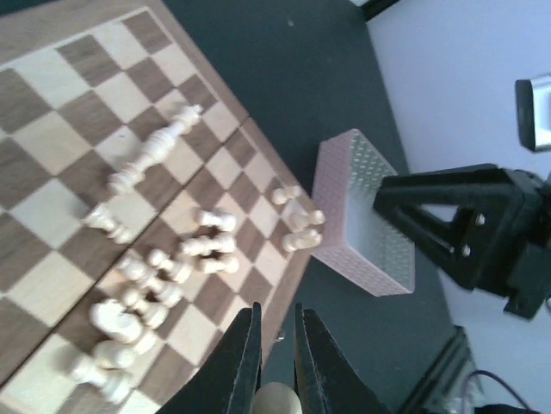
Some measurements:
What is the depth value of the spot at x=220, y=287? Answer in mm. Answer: 260 millimeters
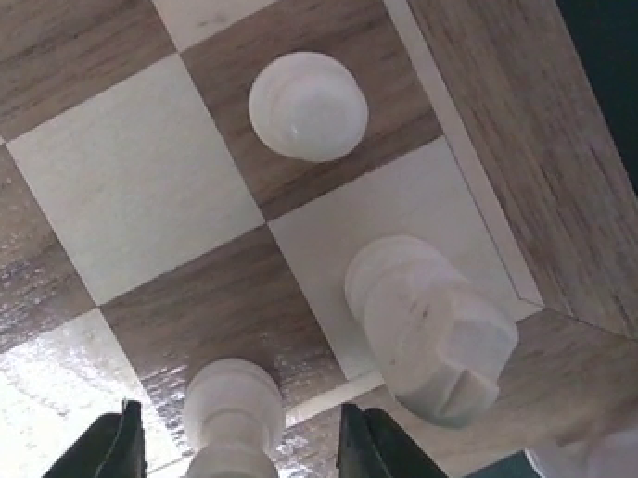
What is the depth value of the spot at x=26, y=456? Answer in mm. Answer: 119 millimeters
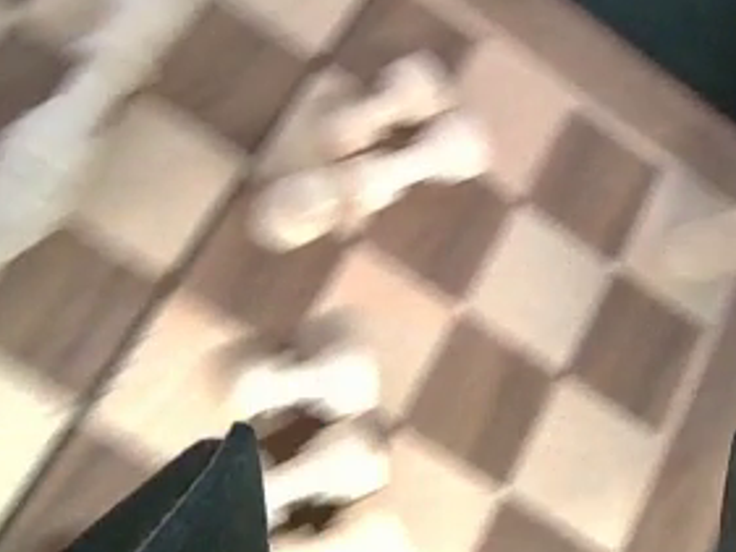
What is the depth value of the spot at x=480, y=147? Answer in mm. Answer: 233 millimeters
